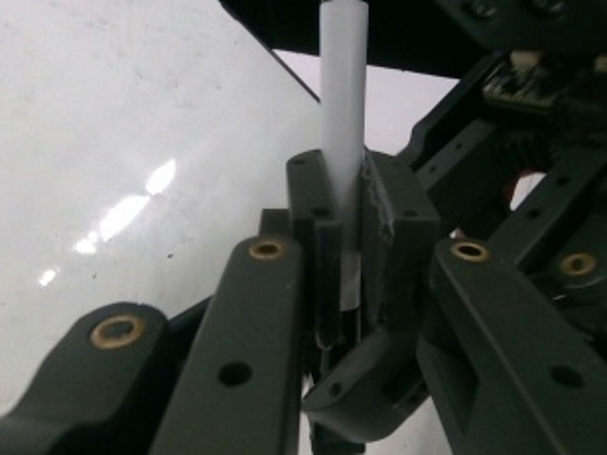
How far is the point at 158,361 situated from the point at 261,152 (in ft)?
0.602

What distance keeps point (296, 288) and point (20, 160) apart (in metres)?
0.158

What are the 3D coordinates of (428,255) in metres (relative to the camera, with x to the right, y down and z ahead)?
(0.025, 0.006, 0.085)

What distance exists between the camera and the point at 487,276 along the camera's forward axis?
0.071 m

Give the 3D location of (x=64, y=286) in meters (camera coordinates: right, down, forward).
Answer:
(-0.092, 0.023, 0.167)

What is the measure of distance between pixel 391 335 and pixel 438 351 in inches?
0.54

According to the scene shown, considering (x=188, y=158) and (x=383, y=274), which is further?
(x=188, y=158)

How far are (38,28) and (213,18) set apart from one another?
9.3 centimetres

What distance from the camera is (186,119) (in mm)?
219

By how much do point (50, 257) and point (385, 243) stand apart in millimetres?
141

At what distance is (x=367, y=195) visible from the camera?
10.4 centimetres

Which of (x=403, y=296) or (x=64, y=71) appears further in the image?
(x=64, y=71)

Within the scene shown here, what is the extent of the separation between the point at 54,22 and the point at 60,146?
0.065 m

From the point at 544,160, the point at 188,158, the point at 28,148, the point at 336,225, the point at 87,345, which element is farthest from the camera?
the point at 188,158

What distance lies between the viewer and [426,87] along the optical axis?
1.328 feet

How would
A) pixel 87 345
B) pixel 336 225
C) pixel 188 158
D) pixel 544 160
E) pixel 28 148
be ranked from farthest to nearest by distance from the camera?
pixel 188 158 → pixel 28 148 → pixel 544 160 → pixel 336 225 → pixel 87 345

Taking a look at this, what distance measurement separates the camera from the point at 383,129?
14.63 inches

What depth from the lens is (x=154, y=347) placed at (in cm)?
6.2

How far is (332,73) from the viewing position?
0.103 m

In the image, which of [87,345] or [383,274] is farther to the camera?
[383,274]

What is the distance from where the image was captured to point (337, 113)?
105 mm

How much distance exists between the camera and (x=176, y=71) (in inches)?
8.88

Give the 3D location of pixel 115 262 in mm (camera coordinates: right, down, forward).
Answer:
(-78, 15, 179)
